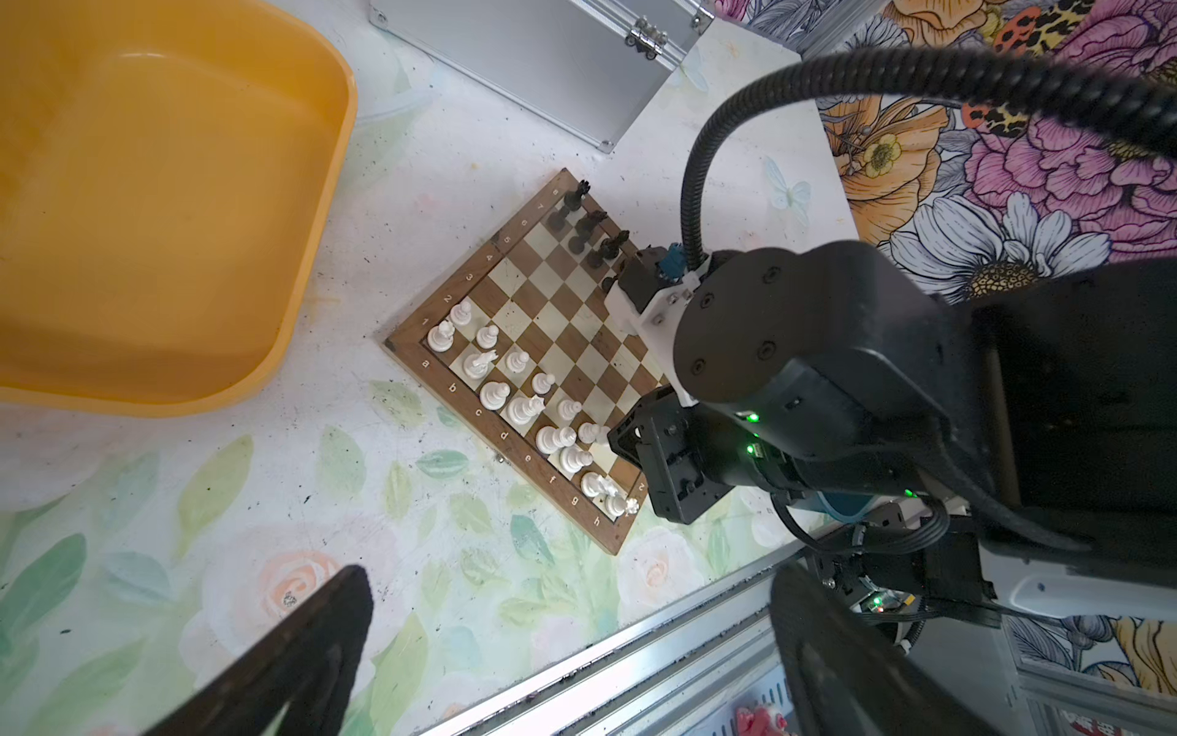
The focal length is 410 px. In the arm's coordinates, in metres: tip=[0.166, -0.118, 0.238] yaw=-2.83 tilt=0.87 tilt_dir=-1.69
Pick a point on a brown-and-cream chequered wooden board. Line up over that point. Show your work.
Brown-and-cream chequered wooden board: at (547, 311)
Spot straight below the gripper: (424, 527)
Gap right in the picture ≈ 0.084 m
Gap up in the picture ≈ 0.162 m
Picture right, in the arm's axes = (cos(yaw), sin(yaw)) = (cos(-2.83), sin(-2.83)) = (-0.952, -0.307)
Picture up, in the arm's axes = (-sin(yaw), cos(yaw)) = (0.307, -0.952)
Move = gap right · picture right + gap up · picture up = 0.084 · (-0.952, -0.307) + 0.162 · (0.307, -0.952) = (-0.030, -0.180) m
Goal = tip + move = (0.166, -0.118) + (-0.030, -0.180) = (0.136, -0.298) m
Length of the move = √((-0.030)² + (-0.180)²) = 0.182 m
Lined up before the move (within 0.02 m)? 0.182 ≥ 0.02, so no
